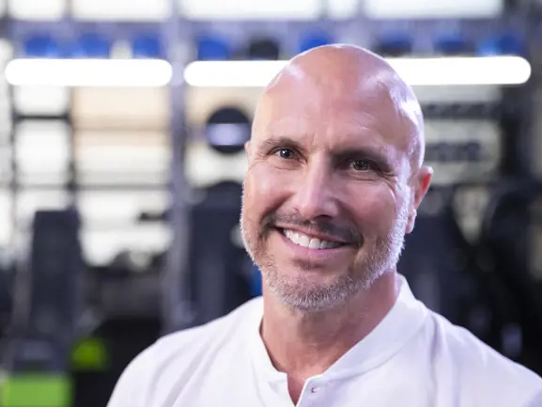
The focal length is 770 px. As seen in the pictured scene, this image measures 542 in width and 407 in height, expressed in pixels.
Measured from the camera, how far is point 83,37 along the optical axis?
3501 millimetres

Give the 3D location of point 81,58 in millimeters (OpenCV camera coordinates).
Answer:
(-874, -666, 3537)

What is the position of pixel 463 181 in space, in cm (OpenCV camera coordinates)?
(111, -12, 447)

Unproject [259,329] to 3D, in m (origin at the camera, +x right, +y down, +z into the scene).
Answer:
(-0.02, 0.21, 1.29)

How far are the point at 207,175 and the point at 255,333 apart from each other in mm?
4156

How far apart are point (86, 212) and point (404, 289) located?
4439mm

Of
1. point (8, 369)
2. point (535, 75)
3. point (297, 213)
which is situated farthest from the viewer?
point (535, 75)

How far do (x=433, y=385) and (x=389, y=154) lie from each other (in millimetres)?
344

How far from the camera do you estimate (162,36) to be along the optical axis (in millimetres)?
3621

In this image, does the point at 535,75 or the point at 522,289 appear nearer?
the point at 522,289

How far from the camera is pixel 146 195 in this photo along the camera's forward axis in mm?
5475

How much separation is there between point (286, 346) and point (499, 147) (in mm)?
4216

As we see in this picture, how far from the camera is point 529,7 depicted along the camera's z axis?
178 inches

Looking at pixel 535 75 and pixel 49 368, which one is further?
pixel 535 75

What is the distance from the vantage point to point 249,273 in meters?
3.64

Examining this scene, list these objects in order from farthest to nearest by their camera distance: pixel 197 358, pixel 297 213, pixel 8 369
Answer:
pixel 8 369 → pixel 197 358 → pixel 297 213

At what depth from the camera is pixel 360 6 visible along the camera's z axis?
11.1 ft

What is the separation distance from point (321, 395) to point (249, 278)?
249 centimetres

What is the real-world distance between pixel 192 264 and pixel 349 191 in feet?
8.47

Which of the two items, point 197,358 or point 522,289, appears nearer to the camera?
point 197,358

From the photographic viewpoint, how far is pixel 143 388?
1267 millimetres

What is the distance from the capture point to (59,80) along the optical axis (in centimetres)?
360

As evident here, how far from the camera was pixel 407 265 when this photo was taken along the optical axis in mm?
3040
